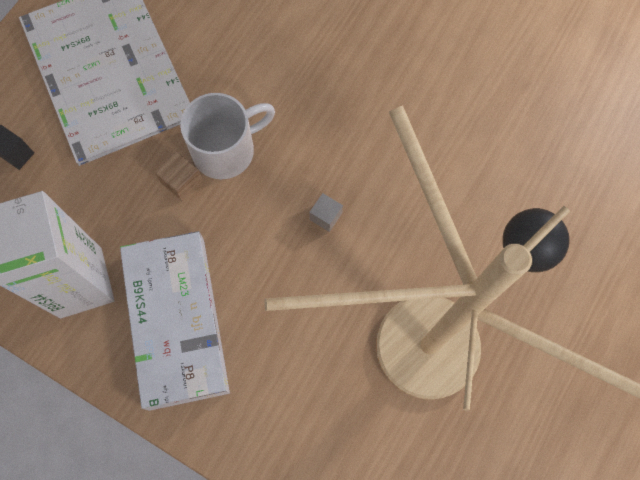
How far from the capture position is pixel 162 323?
2.601 ft

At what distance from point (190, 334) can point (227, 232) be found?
0.464ft

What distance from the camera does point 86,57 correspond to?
3.038ft

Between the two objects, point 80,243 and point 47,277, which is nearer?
point 47,277

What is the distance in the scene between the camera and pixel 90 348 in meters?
0.823

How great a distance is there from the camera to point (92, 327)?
2.724 ft

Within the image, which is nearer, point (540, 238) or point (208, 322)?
point (540, 238)

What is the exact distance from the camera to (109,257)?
0.856 metres

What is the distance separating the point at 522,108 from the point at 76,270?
58.5cm

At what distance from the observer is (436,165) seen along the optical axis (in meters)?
0.894

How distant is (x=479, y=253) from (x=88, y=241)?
461mm

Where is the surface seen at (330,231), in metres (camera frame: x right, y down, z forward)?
(0.013, -0.010, 0.867)

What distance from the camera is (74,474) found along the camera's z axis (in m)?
1.569

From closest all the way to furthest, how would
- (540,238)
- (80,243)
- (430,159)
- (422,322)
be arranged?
1. (540,238)
2. (80,243)
3. (422,322)
4. (430,159)

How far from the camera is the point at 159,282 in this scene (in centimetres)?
80.7

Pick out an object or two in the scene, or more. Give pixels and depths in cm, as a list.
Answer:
- cube [179, 176]: 84.7 cm

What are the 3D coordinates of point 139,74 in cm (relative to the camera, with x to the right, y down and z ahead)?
(-23.5, -21.6, 91.9)

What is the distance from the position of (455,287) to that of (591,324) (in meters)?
0.380
